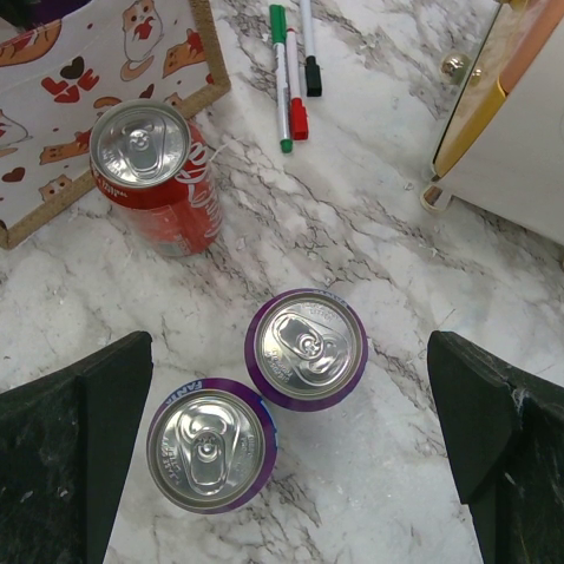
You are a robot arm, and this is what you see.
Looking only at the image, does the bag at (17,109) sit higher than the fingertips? Yes.
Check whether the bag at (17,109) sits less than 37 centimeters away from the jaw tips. yes
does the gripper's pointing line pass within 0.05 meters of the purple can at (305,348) no
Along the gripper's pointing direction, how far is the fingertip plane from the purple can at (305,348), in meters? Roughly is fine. The purple can at (305,348) is 0.04 meters ahead.
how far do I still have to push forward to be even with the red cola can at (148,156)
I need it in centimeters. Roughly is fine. Still 13 centimeters.
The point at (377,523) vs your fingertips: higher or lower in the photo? In the photo, the point at (377,523) appears lower than the fingertips.
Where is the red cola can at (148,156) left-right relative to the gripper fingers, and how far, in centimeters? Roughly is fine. 8 centimeters left.
